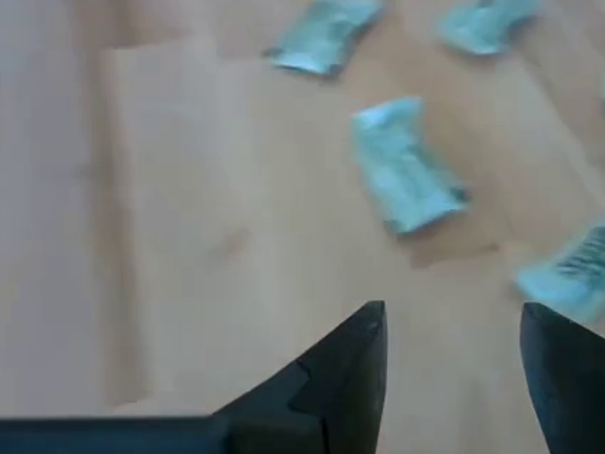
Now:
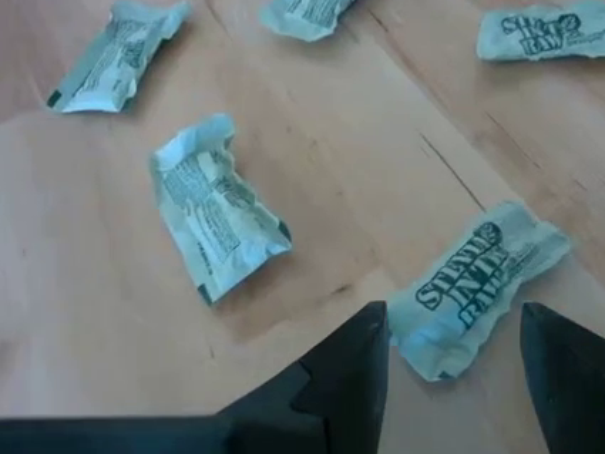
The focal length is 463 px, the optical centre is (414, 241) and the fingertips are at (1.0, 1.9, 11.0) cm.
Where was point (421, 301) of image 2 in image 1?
[557, 271]
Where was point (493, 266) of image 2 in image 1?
out of view
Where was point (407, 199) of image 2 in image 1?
[545, 195]
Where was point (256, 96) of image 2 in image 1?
[431, 87]
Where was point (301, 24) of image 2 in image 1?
[470, 39]
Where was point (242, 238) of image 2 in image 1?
[428, 192]
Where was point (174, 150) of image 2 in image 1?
[377, 116]
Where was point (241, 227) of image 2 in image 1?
[427, 184]
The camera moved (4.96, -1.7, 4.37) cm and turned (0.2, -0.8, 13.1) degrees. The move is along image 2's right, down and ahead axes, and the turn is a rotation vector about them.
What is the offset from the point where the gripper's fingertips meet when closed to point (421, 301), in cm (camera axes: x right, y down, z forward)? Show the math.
Match in image 1: (557, 271)
Lens distortion: small
Without the rotation = (557, 271) rotated by (-0.2, 0.8, -13.1) degrees = (567, 239)
Parallax in x = 567 - 421 = 146 px
Pixels from centre = 567 - 414 = 153 px
Depth = (focal length * move right - pixels from centre * move ahead) / parallax = (463 * 4.96 - 153 * 4.37) / 146 = (2296.48 - 668.61) / 146 = 1627.87 / 146 = 11.1 cm
Right of the camera = (x - centre x) * depth / focal length = (421 - 414) * 11.1 / 463 = 0.2 cm
Down from the camera = (y - centre y) * depth / focal length = (301 - 241) * 11.1 / 463 = 1.4 cm
Offset = (right, down, depth) - fingertips = (0.2, 1.4, 11.1) - (1.0, 1.9, 11.0) = (-0.8, -0.5, 0.1) cm
Between the fingers? yes
